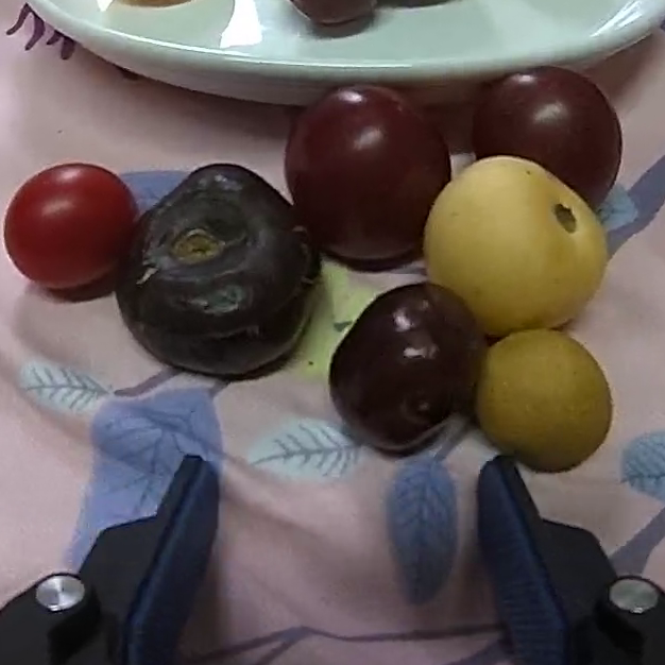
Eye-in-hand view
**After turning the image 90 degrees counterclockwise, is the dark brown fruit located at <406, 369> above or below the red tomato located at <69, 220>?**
above

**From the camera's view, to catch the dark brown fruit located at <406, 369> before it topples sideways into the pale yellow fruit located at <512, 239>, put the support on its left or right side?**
right

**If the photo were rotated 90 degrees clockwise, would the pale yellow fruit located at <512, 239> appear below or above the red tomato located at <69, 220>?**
below

